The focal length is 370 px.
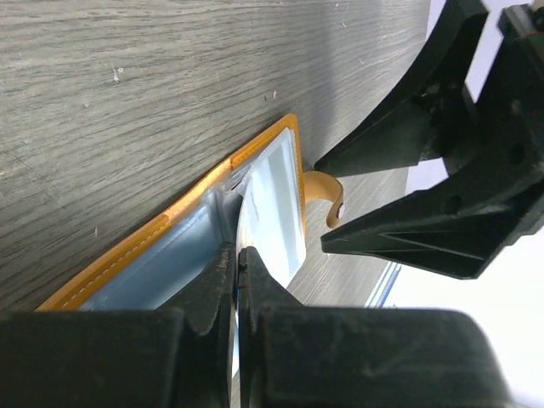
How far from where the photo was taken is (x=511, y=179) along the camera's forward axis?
13.3 cm

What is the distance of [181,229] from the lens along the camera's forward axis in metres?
0.14

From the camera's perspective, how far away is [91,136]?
0.10 metres

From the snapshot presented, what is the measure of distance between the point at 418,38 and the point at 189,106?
390 millimetres

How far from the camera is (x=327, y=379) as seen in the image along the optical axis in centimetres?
3.1

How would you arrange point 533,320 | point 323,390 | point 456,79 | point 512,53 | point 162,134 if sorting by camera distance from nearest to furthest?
point 323,390 → point 162,134 → point 512,53 → point 456,79 → point 533,320

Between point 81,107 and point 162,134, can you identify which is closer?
point 81,107

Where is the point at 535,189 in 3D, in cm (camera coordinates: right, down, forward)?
(9.3, -0.5, 13.8)

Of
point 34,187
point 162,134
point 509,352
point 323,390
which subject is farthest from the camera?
point 509,352

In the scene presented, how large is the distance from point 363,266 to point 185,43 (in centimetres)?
34.9

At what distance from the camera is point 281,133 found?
0.19m

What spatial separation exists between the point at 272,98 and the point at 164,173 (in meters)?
0.08

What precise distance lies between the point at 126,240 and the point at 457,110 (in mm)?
181

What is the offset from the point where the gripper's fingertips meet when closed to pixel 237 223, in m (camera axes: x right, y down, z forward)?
(0.000, -0.010, 0.014)

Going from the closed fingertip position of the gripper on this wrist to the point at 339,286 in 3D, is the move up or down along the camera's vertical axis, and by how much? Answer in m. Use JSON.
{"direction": "down", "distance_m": 0.060}

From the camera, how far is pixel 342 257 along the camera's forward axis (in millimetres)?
344

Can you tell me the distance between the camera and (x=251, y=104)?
0.17 metres

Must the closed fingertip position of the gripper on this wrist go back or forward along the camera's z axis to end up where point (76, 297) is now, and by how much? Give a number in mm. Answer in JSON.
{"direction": "back", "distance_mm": 45}

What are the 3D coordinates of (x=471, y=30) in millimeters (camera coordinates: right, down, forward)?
(86, -75, 166)

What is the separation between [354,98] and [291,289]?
15.2cm

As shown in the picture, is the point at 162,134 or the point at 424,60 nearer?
the point at 162,134

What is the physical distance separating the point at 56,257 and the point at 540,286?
64.9 centimetres

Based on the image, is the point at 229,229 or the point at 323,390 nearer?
the point at 323,390

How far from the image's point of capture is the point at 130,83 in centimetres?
10.9

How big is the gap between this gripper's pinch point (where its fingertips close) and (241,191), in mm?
29

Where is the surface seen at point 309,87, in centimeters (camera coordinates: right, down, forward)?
(2.2, -6.8, 21.6)

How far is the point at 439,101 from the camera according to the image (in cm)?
19.7
